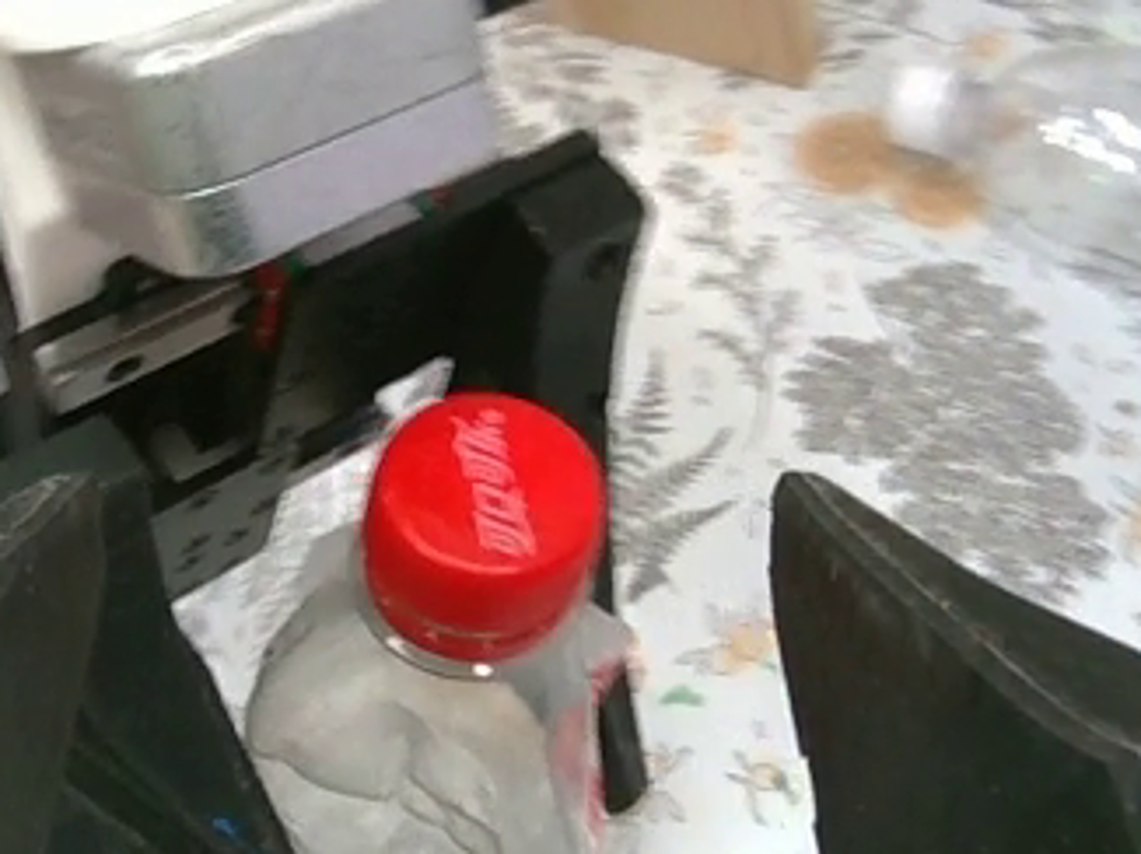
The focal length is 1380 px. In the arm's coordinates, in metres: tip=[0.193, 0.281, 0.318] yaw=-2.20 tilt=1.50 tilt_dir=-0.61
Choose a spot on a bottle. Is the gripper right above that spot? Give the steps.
Bottle: pixel (418, 733)
Where the gripper would land: (485, 579)
Offset right in the picture ≈ -0.021 m
Offset up in the picture ≈ -0.005 m
Picture right, in the arm's axes = (cos(yaw), sin(yaw)) = (cos(-2.20), sin(-2.20)) = (-0.589, -0.808)
Picture up, in the arm's axes = (-sin(yaw), cos(yaw)) = (0.808, -0.589)
Move = offset right × picture right + offset up × picture up = -0.021 × (-0.589, -0.808) + (-0.005) × (0.808, -0.589) = (0.008, 0.020) m
New position = tip + move = (0.193, 0.281) + (0.008, 0.020) = (0.201, 0.301) m
Distance to move = √(0.008² + 0.020²) = 0.022 m
Lined up (within 0.02 m)? 0.022 ≥ 0.02, so no
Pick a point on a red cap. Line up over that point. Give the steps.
Red cap: pixel (488, 505)
Where the gripper would land: (485, 579)
Offset right in the picture ≈ 0.002 m
Offset up in the picture ≈ 0.008 m
Picture right, in the arm's axes = (cos(yaw), sin(yaw)) = (cos(-2.20), sin(-2.20)) = (-0.589, -0.808)
Picture up, in the arm's axes = (-sin(yaw), cos(yaw)) = (0.808, -0.589)
Move = offset right × picture right + offset up × picture up = 0.002 × (-0.589, -0.808) + 0.008 × (0.808, -0.589) = (0.005, -0.006) m
New position = tip + move = (0.193, 0.281) + (0.005, -0.006) = (0.198, 0.275) m
Distance to move = √(0.005² + (-0.006)²) = 0.008 m
Lined up before moving (within 0.02 m)? 0.008 < 0.02, so yes
